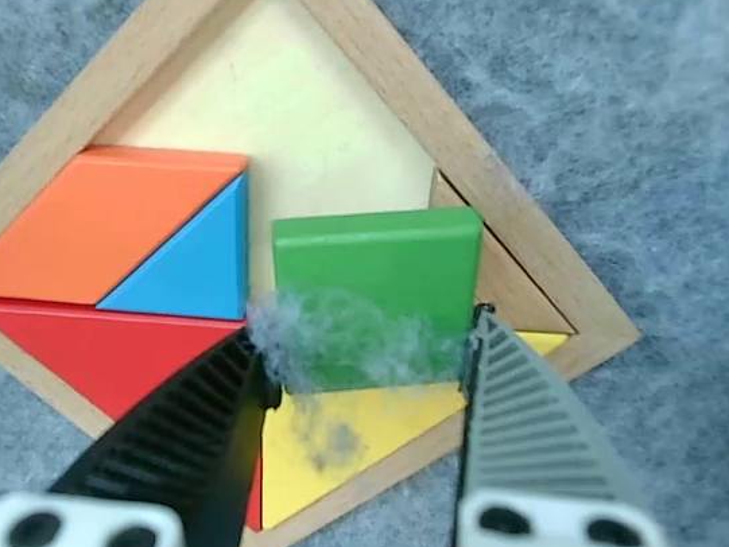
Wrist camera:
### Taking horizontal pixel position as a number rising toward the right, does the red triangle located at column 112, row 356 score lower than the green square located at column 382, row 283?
yes

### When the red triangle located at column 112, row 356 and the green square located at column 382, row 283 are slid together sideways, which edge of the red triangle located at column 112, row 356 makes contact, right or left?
right

